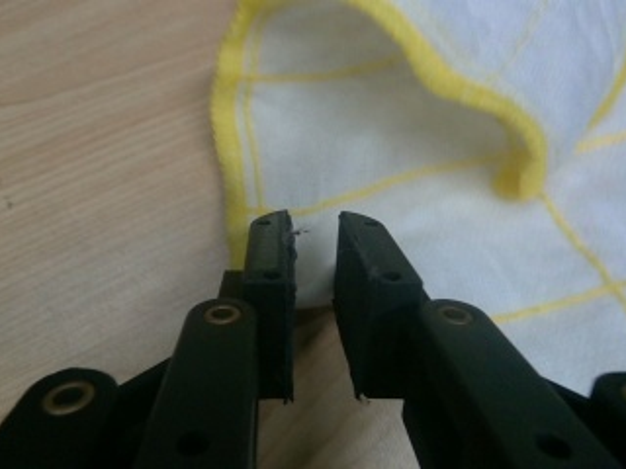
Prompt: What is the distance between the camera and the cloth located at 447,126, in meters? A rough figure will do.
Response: 0.14

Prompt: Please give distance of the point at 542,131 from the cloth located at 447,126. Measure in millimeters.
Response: 28

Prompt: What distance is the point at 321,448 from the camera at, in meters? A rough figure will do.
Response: 0.10

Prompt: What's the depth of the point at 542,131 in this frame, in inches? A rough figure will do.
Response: 5

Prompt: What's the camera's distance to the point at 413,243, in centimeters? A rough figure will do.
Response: 12

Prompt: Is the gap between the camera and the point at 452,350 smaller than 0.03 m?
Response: no

